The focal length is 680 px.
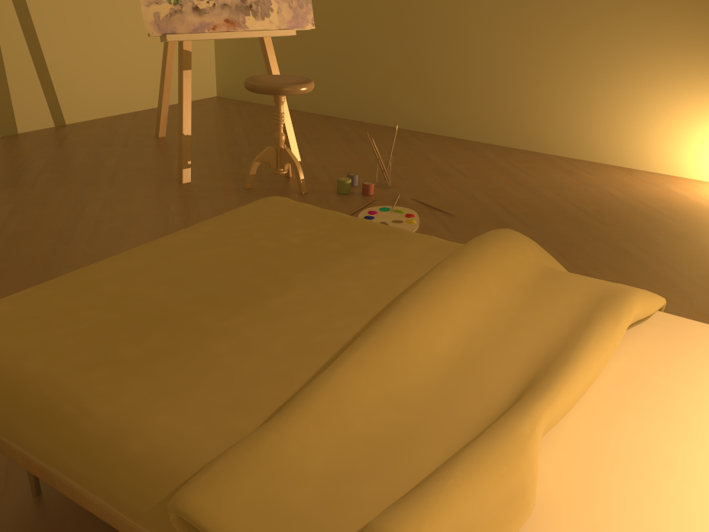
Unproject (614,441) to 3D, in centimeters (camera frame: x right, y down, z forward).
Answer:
(43, 29, 113)

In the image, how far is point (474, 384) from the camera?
1203 millimetres

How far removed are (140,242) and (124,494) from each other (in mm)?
1963

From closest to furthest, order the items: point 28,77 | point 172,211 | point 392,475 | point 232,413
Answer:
point 392,475 → point 232,413 → point 172,211 → point 28,77

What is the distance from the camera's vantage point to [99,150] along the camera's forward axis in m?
4.11

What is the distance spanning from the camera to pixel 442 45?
4624 millimetres

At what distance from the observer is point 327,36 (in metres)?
5.09

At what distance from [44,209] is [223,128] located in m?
1.86

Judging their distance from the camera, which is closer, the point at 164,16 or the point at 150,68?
the point at 164,16

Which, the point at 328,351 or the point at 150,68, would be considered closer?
the point at 328,351

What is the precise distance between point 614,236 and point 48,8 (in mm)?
3744

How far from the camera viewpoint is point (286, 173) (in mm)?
3568

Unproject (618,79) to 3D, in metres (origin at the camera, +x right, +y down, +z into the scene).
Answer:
(1.58, -1.11, 4.10)

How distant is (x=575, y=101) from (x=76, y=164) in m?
3.02

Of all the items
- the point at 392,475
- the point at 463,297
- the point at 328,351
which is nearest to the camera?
the point at 392,475

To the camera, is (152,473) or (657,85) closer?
(152,473)

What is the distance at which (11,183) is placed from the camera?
3474 millimetres

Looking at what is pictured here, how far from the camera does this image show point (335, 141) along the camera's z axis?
4.57 metres

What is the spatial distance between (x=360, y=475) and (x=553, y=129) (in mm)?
3842

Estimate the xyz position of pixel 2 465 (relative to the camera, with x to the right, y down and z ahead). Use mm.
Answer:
(-823, 465, 1563)

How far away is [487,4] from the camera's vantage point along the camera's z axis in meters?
4.37

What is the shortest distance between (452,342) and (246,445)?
0.51 meters

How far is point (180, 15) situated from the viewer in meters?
3.37
